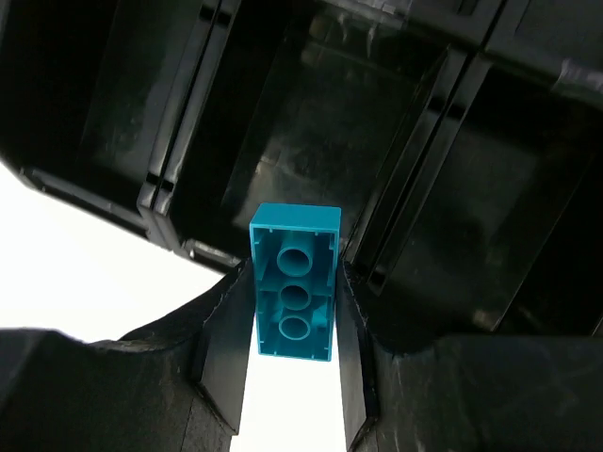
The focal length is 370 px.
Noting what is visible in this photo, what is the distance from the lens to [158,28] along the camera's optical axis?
10.27 inches

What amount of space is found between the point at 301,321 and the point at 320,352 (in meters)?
0.02

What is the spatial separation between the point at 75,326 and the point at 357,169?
268mm

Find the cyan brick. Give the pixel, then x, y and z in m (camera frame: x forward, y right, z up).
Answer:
[295, 248], at (0.132, -0.005, -0.009)

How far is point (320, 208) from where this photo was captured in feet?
0.48

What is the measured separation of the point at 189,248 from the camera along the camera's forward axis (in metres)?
0.24

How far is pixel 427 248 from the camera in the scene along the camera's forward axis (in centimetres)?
26.1

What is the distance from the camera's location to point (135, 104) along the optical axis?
27.2 centimetres

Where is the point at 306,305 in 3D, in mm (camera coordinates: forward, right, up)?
(146, -1, -32)

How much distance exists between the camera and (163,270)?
29.2cm

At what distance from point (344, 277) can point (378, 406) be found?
62 mm

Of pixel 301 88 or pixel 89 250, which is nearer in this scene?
pixel 301 88

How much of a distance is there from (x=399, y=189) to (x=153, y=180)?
130 millimetres

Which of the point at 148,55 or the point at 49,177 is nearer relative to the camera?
the point at 49,177

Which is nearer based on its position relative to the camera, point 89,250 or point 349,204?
point 349,204

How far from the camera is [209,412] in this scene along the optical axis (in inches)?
3.16

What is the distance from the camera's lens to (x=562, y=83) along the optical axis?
0.522ft

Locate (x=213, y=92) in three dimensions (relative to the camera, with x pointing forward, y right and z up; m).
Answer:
(0.190, -0.049, 0.068)
